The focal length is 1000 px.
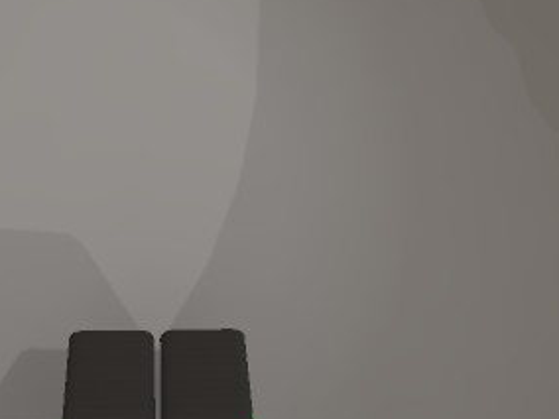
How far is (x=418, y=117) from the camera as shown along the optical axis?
0.420 feet

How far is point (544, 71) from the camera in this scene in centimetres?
12.0

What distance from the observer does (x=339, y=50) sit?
12.7 cm

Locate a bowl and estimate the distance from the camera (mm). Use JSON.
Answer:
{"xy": [91, 120], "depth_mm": 122}

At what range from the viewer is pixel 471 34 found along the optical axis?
12.2cm

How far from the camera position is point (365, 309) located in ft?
0.436
